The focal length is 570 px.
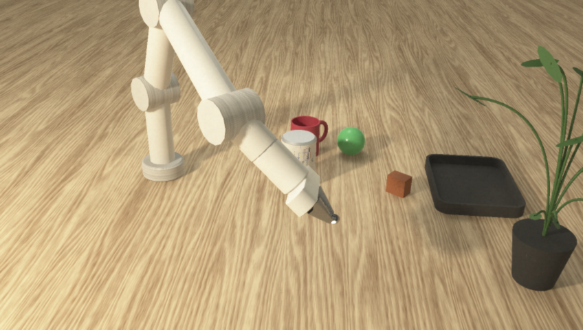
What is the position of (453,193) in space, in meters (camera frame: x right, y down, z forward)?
(0.342, 0.060, 1.195)

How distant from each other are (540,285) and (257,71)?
1.253 meters

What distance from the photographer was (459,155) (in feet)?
4.490

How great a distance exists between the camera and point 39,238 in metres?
1.031

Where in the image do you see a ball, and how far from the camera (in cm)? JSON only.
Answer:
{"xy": [350, 141], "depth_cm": 131.8}

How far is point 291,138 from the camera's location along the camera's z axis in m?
1.175

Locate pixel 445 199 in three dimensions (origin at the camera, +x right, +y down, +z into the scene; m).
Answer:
(0.320, 0.072, 1.172)

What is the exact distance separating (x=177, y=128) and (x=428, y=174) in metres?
0.662

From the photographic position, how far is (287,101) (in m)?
1.677

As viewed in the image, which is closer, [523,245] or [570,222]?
[523,245]

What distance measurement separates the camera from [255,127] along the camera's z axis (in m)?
0.832

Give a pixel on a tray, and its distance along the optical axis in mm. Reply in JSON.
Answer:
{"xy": [473, 186], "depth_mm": 1223}

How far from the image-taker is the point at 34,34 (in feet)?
7.640

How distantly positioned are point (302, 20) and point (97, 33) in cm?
90.5

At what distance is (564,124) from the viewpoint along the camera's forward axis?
817mm

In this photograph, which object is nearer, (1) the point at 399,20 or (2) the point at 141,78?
(2) the point at 141,78

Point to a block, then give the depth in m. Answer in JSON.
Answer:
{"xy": [399, 183], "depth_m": 1.174}

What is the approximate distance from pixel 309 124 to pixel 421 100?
0.495 metres

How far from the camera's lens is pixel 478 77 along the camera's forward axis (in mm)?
1905

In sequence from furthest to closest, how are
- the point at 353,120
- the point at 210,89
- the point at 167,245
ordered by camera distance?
the point at 353,120
the point at 167,245
the point at 210,89
